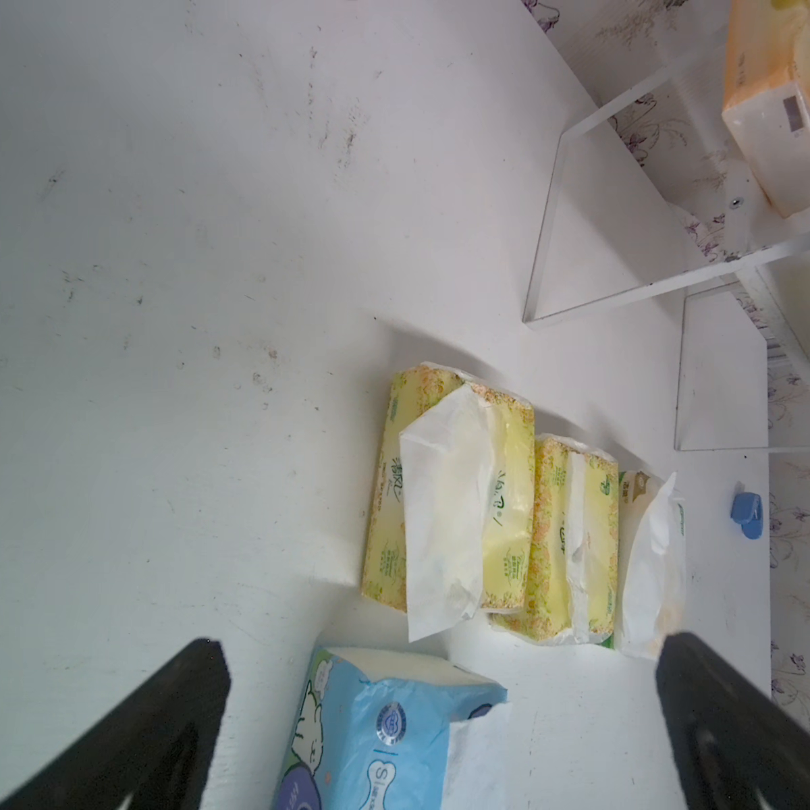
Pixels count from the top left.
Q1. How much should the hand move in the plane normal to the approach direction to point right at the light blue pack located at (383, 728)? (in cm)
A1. 2.8 cm to the left / 12.4 cm down

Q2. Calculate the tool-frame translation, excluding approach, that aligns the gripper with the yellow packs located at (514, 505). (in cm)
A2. 4.2 cm to the right / 9.4 cm down

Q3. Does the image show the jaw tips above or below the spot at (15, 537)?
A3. below

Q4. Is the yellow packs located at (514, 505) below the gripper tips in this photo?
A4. no

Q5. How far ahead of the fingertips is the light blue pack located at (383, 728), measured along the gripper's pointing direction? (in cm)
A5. 5.5 cm

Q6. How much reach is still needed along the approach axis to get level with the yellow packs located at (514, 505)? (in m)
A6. 0.161 m

